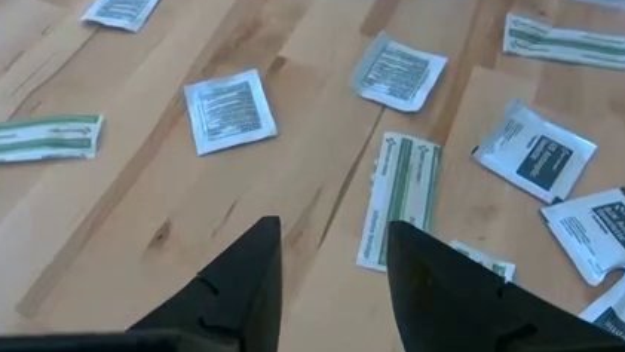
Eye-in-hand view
depth to the green-and-white strip located at <58, 137>: 309 mm.
fingertip-to-green-and-white strip located at <58, 137> lateral offset: Left 164 mm.
lateral correction for the small white packet located at <609, 233>: Right.
